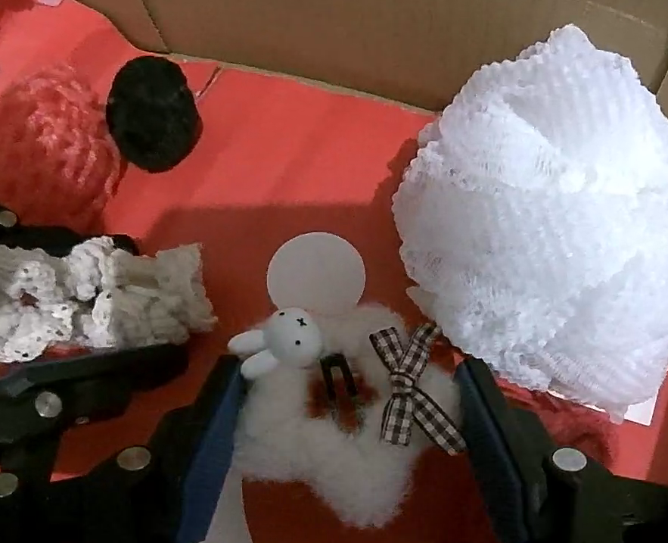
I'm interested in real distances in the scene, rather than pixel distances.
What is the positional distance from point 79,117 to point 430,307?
0.432 feet

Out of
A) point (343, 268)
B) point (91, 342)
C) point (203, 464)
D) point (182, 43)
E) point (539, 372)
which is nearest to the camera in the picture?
point (203, 464)

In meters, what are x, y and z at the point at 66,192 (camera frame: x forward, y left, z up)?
(0.148, 0.097, 0.027)

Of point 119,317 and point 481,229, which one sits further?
point 119,317

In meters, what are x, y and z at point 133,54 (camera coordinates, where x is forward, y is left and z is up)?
(0.209, 0.106, 0.112)

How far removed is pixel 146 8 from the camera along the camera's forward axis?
0.179 meters

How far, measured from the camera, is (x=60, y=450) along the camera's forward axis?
0.134 metres

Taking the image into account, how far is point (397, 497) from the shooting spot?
4.67 inches

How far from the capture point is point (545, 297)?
0.298ft

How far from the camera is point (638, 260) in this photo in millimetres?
79

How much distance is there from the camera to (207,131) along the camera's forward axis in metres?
0.179

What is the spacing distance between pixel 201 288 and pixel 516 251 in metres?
0.088

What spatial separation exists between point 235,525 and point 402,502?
4.9 cm

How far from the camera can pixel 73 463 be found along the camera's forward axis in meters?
0.132

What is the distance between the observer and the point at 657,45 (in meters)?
0.094

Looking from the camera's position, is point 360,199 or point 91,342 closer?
point 91,342

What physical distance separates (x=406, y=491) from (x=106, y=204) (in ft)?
0.499

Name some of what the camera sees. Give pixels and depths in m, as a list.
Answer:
- fluffy bunny hair clip (344, 432): 0.112 m
